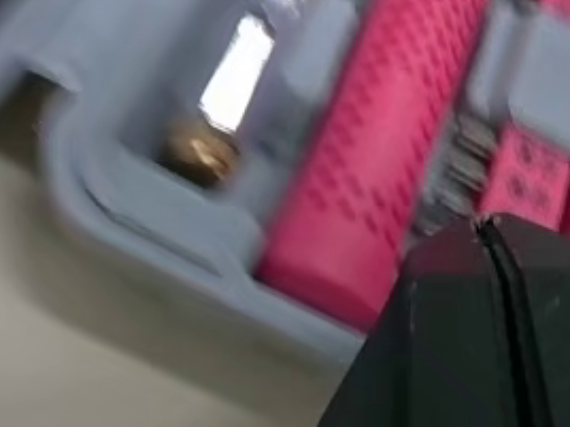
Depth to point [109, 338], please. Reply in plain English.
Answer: About 134 mm from the camera.
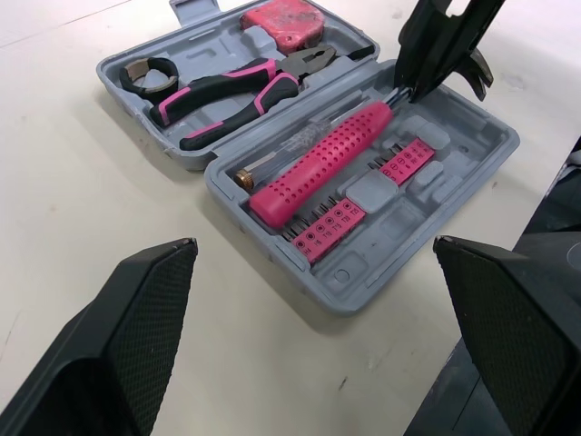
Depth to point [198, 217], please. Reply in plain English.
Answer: About 213 mm from the camera.
